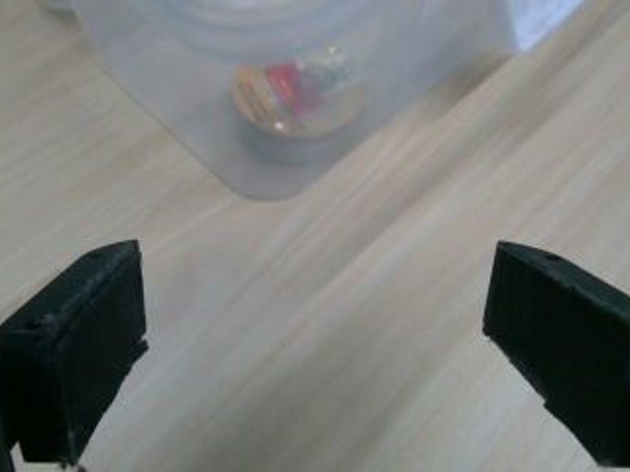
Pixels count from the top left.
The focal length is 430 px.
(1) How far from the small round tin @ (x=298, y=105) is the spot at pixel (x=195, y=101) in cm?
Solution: It's about 6.1 cm.
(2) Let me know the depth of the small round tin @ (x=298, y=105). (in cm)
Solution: Roughly 25.0 cm from the viewpoint.
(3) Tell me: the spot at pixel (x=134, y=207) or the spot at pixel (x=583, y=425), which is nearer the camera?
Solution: The spot at pixel (x=583, y=425) is the nearer one.
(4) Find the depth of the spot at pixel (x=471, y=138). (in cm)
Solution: Maybe 24.2 cm.
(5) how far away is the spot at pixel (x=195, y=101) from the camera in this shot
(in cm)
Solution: Around 24.9 cm.
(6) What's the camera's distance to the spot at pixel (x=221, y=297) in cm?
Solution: Approximately 19.2 cm.
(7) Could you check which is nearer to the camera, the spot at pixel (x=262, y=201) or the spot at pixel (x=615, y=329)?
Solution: The spot at pixel (x=615, y=329) is nearer.
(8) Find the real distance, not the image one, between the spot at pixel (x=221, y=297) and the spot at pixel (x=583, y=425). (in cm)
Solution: approx 14.5 cm
